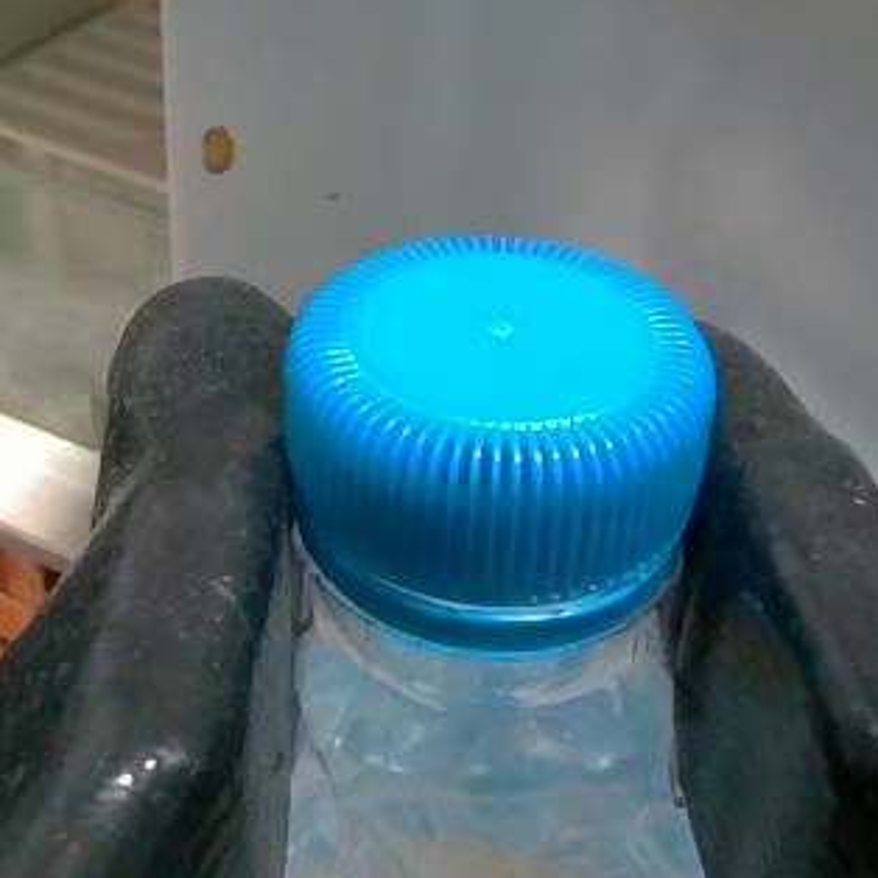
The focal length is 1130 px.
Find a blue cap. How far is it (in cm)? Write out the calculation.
Position in the image: (499, 412)
Edge pixels: (286, 447), (706, 447)
Size in pixels = 706 - 286 = 420 px
True size: about 2.6 cm
Distance from the camera = focal length * true size / size in pixels = 1130 * 2.6 / 420 = 7.0 cm
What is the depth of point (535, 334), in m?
0.074
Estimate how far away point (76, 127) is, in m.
0.695
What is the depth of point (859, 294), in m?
0.215
